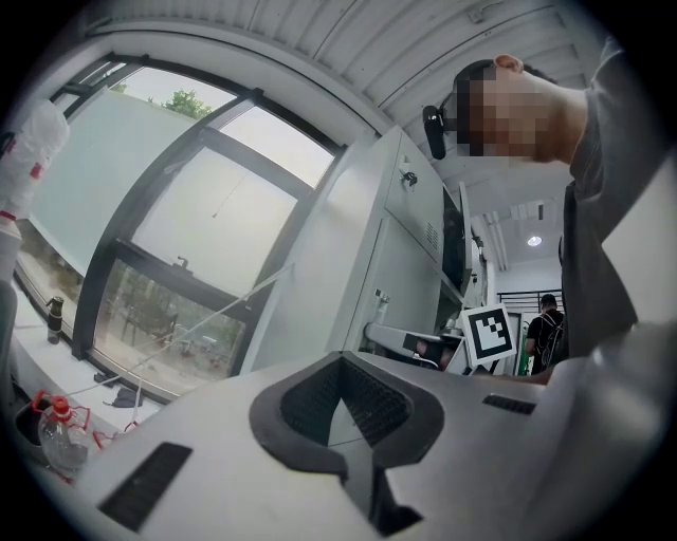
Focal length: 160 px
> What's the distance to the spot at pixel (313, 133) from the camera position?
114.8 cm
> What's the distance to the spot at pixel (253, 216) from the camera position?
84.6 cm
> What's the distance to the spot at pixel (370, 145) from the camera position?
106.5 cm
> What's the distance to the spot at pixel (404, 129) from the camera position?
115.8 cm
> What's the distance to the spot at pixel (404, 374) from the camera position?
7.2 cm
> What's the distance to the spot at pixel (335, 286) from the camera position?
27.6 cm
